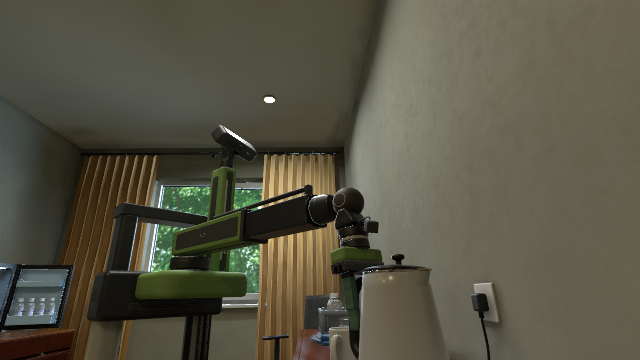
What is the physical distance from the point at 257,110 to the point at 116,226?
1.898 m

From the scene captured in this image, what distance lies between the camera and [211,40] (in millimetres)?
2133

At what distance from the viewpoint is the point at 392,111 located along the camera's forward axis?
1.571 m

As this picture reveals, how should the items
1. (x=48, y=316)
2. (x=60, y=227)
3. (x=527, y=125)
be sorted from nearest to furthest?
(x=527, y=125) → (x=48, y=316) → (x=60, y=227)

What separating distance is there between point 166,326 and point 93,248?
1072 millimetres

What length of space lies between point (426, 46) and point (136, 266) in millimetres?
3184

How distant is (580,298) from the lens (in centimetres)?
49.2

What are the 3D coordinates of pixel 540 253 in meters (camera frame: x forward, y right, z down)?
(0.577, 0.401, 0.134)

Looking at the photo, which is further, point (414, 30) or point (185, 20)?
point (185, 20)

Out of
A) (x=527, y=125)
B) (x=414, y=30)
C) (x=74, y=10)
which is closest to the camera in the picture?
(x=527, y=125)

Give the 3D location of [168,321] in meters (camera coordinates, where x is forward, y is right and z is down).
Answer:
(3.023, -1.443, 1.348)

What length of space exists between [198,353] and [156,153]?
9.041 feet

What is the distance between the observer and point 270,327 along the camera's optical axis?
292.0 centimetres

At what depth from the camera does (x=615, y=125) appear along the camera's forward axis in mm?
434

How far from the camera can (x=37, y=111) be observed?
2880 millimetres

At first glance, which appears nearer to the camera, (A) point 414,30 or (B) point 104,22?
(A) point 414,30

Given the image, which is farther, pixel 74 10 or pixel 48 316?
pixel 48 316

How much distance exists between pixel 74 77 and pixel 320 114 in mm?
1997

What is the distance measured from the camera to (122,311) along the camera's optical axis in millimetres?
1110

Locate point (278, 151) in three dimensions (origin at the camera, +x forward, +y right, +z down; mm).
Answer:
(3667, -480, -329)

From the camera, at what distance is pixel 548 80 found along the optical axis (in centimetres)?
55.3

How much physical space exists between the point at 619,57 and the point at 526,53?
19.7cm

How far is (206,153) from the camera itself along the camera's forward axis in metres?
3.524
